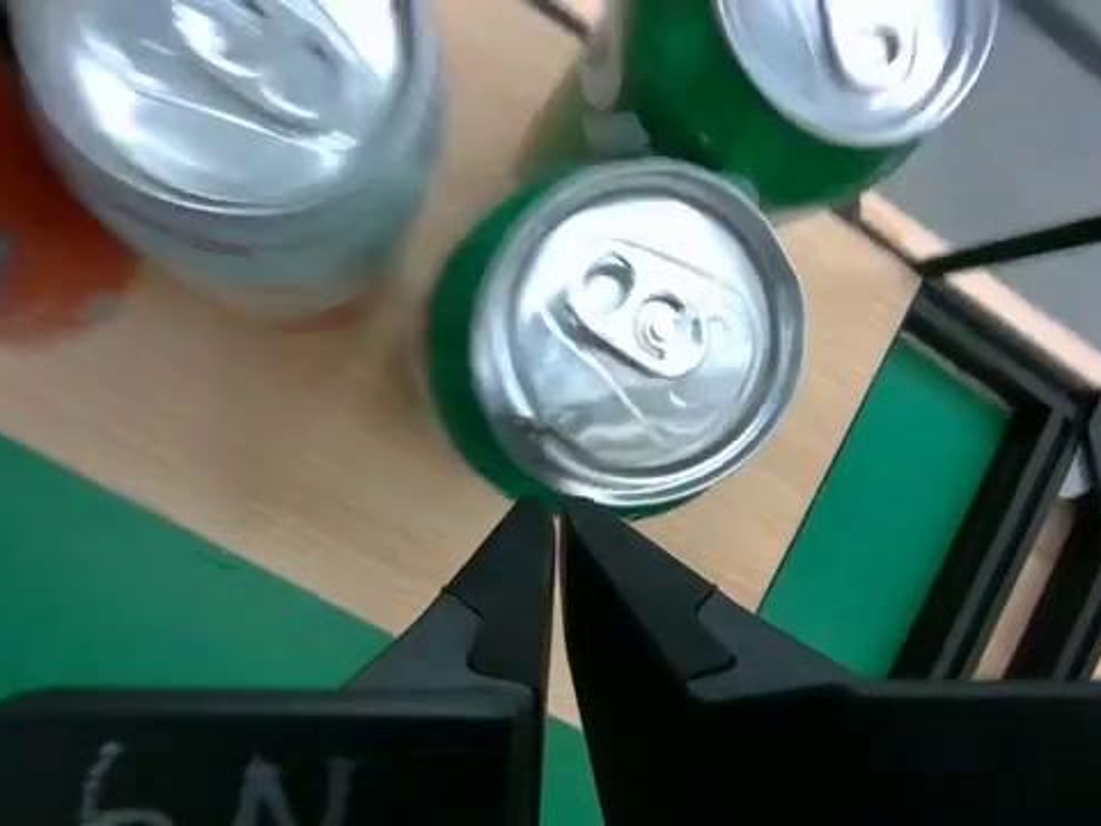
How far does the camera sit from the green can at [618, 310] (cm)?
11.7 centimeters.
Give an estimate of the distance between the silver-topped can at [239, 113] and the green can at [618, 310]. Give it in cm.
6.3 centimeters.
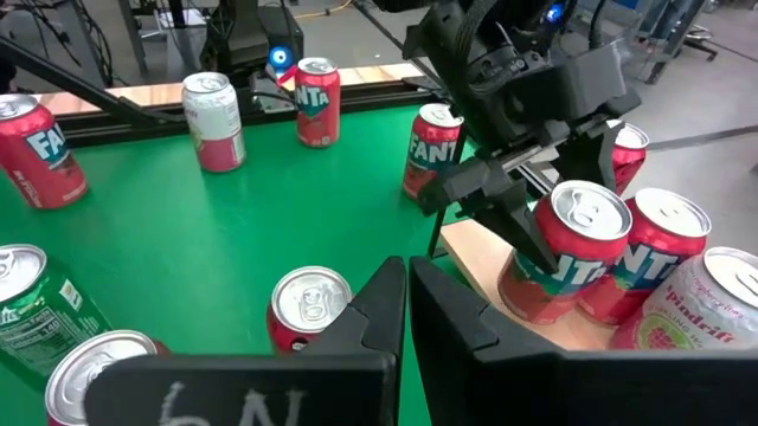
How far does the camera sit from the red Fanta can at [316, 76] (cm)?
52.7 centimeters.
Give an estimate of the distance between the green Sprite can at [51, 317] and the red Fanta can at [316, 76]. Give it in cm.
39.6 centimeters.
